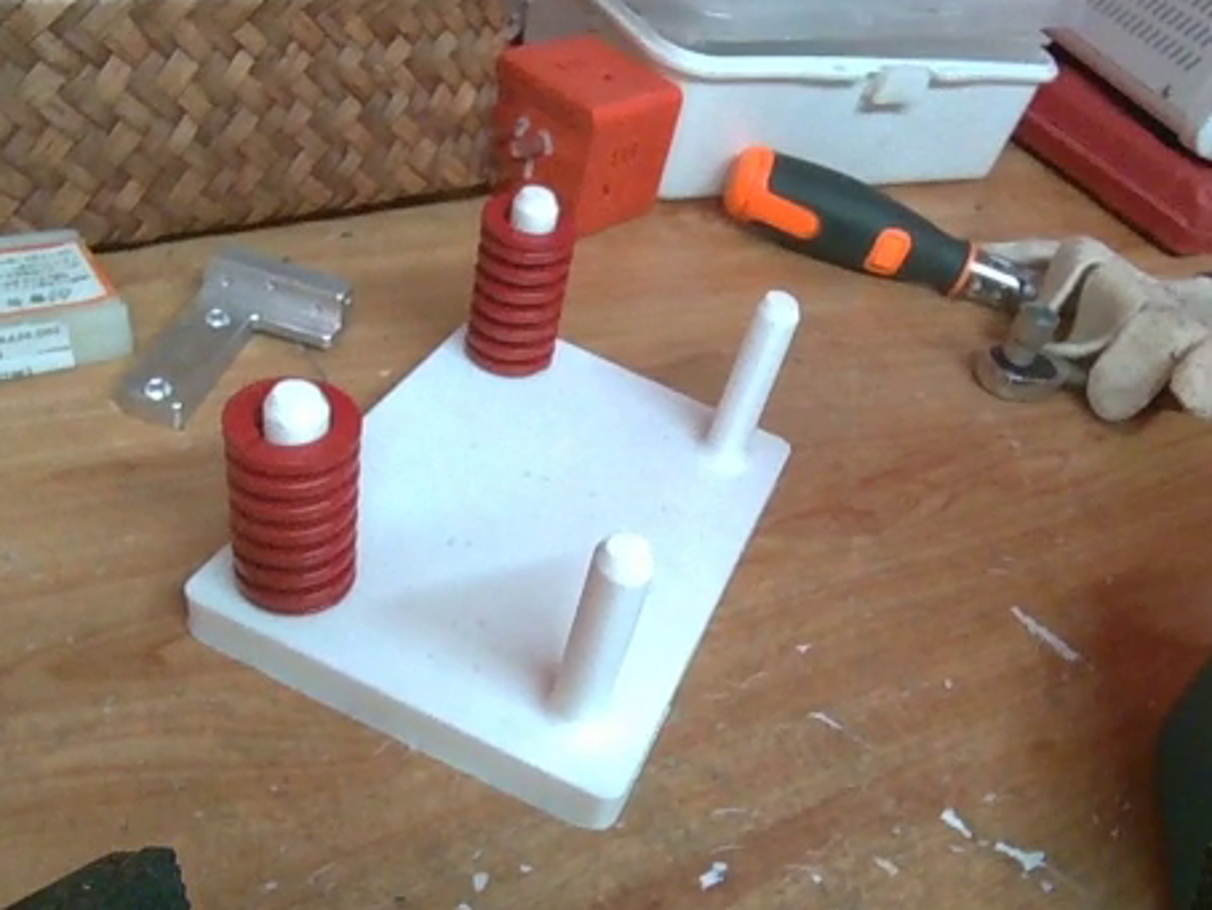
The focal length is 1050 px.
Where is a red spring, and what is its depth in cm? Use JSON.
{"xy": [292, 492], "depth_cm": 22.8}
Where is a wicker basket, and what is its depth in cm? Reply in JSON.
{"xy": [118, 118], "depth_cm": 32.2}
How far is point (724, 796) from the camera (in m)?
0.271
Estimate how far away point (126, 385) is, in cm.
30.7
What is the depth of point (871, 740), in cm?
29.7
